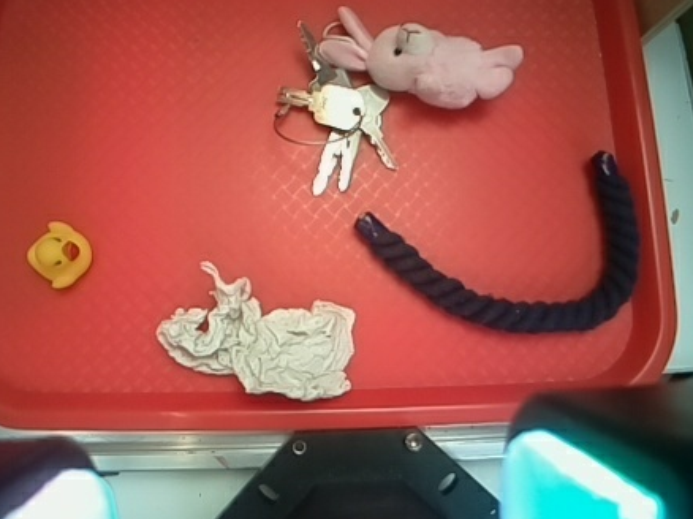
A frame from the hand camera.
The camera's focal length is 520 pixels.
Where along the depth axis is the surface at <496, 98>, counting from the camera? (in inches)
12.2 in.
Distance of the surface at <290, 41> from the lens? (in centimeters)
About 30.4 cm.
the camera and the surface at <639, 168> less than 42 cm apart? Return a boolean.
True
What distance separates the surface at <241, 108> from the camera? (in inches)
Around 11.7 in.
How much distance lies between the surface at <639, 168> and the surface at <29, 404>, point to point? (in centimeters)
I'd say 36.4 cm.
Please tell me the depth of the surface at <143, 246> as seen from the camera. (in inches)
Approximately 11.2 in.
